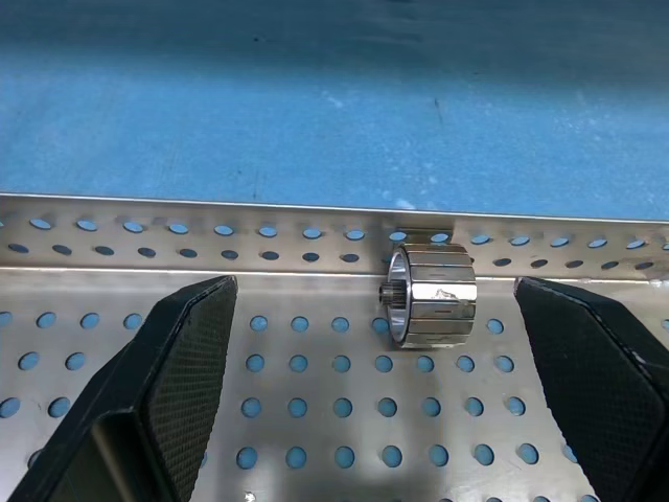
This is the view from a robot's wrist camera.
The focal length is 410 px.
Is the spot at pixel (160,185) nearer the camera than the spot at pixel (166,51), or is it the reverse?
spot at pixel (160,185)

Tell me how far into the scene the spot at pixel (498,440) sits, measured from the camera. (in millimetres) Number only.
130

depth from camera for the spot at pixel (169,124)
(in millimetres) Number only.
194

Say the depth of the spot at pixel (625,472). (in millimetres) Number only.
64

Quick one: depth of the spot at pixel (516,59)? (in millimetres) Number only.
261

What depth does the camera see the spot at pixel (84,283) at? (in millimetres) Number only.
145

The spot at pixel (84,283) is how far from the spot at pixel (166,51)? (in millimetres) Number only.
150

